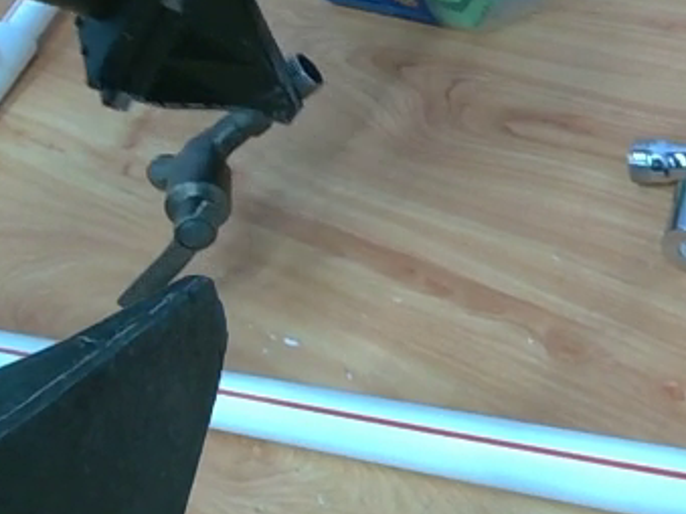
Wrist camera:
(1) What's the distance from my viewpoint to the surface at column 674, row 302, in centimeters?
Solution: 33.4 centimeters
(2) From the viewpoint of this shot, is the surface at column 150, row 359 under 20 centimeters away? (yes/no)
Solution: Yes
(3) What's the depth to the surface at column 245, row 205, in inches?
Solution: 18.7 inches
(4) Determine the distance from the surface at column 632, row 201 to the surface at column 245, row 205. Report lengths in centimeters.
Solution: 20.6 centimeters
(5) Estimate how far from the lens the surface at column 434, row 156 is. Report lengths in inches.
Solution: 17.1 inches
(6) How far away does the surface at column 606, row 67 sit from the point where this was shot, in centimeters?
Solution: 41.4 centimeters
